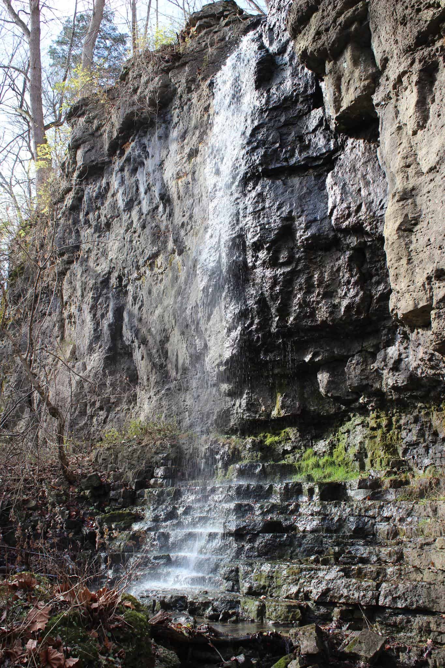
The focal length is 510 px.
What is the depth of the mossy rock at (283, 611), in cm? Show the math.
Edge pixels: (265, 612), (301, 613)
Actual size ≈ 37.0 cm
Apparent size = sqrt((301 - 265)^2 + (613 - 612)^2) = 36 px
Depth = focal length * actual size / apparent size = 510 * 37.0 / 36 = 524.2 cm
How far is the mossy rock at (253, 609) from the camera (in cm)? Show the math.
Edge pixels: (240, 609), (265, 609)
Actual size ≈ 26.7 cm
Apparent size = 265 - 240 = 25 px
Depth = focal length * actual size / apparent size = 510 * 26.7 / 25 = 544.7 cm
